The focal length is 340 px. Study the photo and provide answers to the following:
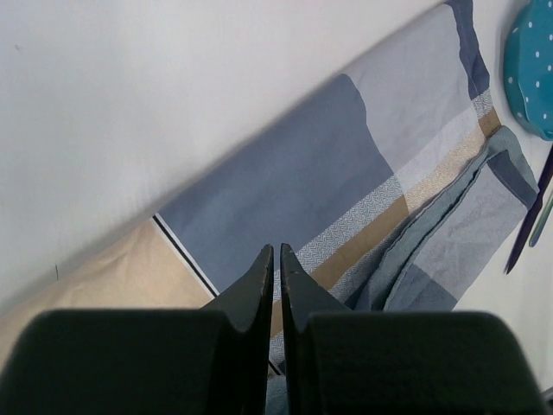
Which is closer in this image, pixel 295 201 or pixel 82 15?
pixel 82 15

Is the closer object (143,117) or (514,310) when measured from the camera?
(143,117)

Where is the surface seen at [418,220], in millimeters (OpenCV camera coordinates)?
(152, 14, 366)

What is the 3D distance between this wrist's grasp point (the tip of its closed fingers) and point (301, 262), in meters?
0.17

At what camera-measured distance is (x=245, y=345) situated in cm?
4.6

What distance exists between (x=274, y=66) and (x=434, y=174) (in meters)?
0.21

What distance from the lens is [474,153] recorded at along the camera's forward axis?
15.63 inches

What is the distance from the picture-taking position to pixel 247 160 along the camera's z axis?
27.3 cm

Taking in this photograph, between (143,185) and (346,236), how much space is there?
7.45 inches

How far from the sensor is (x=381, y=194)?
342 millimetres

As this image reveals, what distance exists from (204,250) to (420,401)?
25.4cm

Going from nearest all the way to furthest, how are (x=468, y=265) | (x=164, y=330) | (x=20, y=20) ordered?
1. (x=164, y=330)
2. (x=20, y=20)
3. (x=468, y=265)

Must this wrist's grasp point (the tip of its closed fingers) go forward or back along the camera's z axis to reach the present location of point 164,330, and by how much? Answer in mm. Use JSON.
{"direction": "back", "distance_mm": 116}

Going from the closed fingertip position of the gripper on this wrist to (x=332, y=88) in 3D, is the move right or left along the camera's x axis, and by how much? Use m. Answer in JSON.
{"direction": "right", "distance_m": 0.050}

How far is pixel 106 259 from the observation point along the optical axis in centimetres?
23.6

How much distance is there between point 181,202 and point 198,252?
0.04 metres

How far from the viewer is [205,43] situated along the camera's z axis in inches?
10.18

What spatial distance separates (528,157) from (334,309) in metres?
0.51

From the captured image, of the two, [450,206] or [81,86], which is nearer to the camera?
[81,86]

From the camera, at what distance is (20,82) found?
0.21 m

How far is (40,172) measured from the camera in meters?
0.23

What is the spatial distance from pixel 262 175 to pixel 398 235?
0.17 meters

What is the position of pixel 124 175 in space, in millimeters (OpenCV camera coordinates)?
(-113, -23, 245)

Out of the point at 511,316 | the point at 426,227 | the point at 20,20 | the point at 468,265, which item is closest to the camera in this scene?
the point at 20,20

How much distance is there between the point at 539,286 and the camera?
1.654 ft

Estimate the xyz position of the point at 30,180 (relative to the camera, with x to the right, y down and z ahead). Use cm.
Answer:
(-16.8, -1.8, 22.4)

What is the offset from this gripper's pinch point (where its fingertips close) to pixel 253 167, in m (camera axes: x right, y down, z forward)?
(-0.019, -0.050, 0.128)
